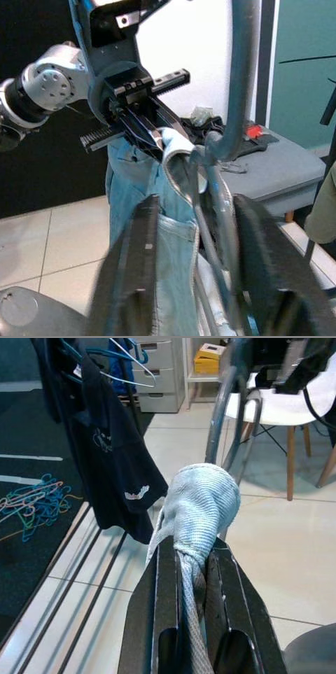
Depth-wise, which is further back, the point at (122, 126) or the point at (38, 297)?
Answer: the point at (38, 297)
Which has the larger distance to the camera, the point at (41, 117) or the point at (124, 180)?
Answer: the point at (41, 117)
How far off is the point at (100, 75) from whoever took this picture?
Answer: 24.1cm
Range to the point at (303, 262)?
Answer: 6.9cm
Estimate how far from the lens the point at (121, 188) is.
Answer: 28.7cm
From the point at (38, 297), how far is the point at (100, 75)?
Answer: 38.6cm
